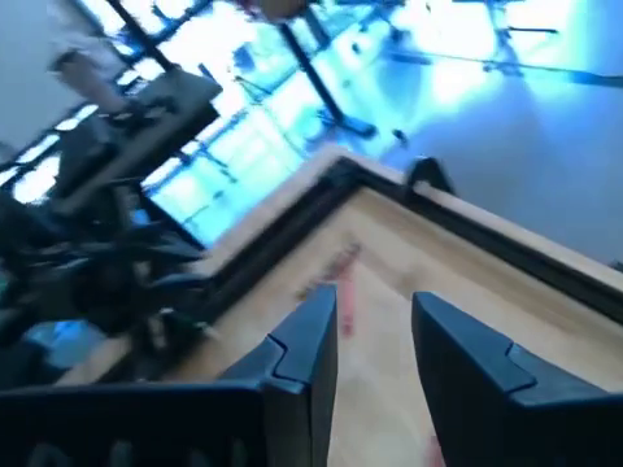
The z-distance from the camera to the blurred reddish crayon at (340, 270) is 55.1 cm.
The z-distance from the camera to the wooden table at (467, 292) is 42.6 cm.
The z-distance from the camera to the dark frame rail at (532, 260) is 39.8 cm.
